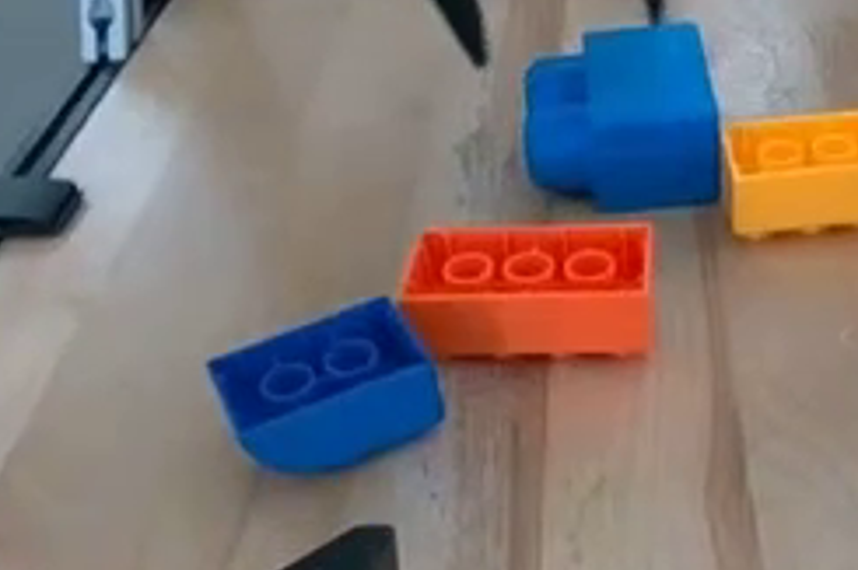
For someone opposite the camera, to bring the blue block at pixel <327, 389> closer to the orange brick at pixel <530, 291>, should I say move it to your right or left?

left

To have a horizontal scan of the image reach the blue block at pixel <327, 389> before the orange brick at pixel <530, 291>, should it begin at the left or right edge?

left

